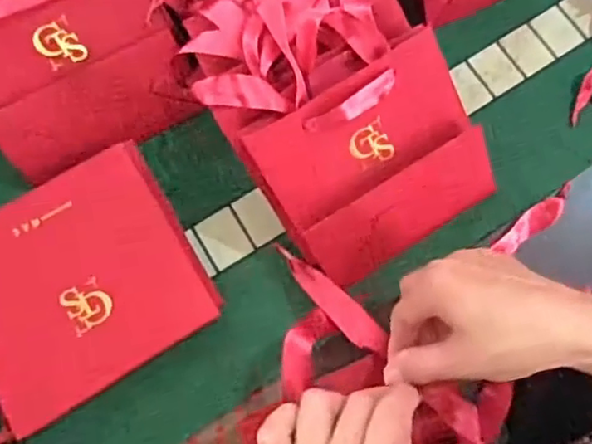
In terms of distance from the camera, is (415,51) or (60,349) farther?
(60,349)

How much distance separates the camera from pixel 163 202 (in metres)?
0.454

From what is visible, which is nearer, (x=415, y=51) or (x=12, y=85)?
(x=415, y=51)

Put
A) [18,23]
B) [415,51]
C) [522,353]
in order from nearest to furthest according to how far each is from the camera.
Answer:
[522,353] → [415,51] → [18,23]

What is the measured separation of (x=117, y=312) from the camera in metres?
0.431

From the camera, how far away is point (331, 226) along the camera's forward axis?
407 mm

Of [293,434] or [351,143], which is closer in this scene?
[293,434]

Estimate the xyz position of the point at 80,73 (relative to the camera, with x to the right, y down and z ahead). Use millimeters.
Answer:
(-150, -106, 444)

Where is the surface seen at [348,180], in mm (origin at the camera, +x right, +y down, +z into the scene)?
(35, -28, 398)

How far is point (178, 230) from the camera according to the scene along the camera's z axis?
445 mm

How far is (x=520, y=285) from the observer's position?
0.329 meters

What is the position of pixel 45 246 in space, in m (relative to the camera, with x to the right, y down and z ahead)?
(-0.164, 0.014, 0.435)

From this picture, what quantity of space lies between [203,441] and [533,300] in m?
0.245

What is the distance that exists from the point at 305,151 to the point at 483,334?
0.152 metres

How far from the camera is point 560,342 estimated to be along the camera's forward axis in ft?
1.025

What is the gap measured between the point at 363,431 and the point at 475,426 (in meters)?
0.095

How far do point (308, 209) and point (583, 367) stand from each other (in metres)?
0.186

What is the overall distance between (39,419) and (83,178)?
156 mm

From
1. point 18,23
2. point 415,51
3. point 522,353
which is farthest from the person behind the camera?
point 18,23

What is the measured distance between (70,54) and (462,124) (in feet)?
0.905

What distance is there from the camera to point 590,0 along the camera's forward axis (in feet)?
1.508

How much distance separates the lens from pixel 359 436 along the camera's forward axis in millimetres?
329

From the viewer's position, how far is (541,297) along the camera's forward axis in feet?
1.058
